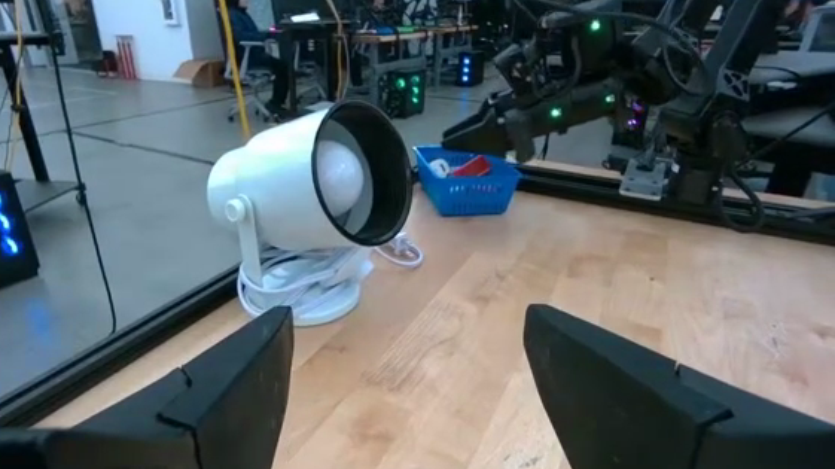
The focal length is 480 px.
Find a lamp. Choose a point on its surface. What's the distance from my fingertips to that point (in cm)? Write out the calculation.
Where the fingertips would meet: pixel (407, 321), depth: about 11.0 cm
Lamp: pixel (307, 188), depth: about 32.1 cm
Forward = object depth - fingertip depth = 32.1 - 11.0 = 21.1 cm
Right of the fingertips: about -4.7 cm
Down from the fingertips: about -5.2 cm
Straight-line distance = sqrt(forward^2 + right^2 + down^2) = sqrt(21.1^2 + (-4.7)^2 + (-5.2)^2) = 22.2 cm
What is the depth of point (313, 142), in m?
0.320
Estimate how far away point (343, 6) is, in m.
4.358
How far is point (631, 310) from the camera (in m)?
0.434
